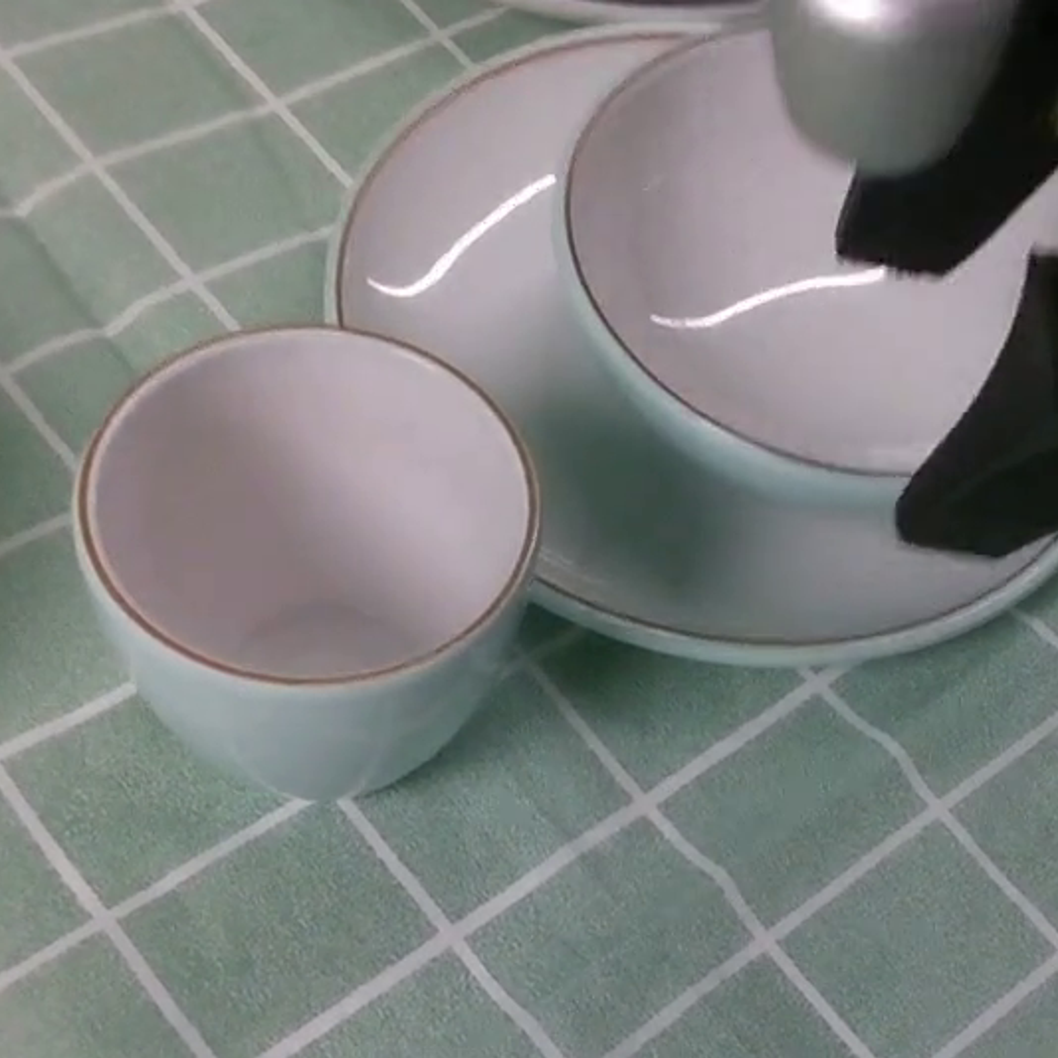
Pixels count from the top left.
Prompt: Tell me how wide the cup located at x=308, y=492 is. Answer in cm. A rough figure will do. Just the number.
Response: 7

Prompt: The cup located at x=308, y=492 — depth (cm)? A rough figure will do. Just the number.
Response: 34

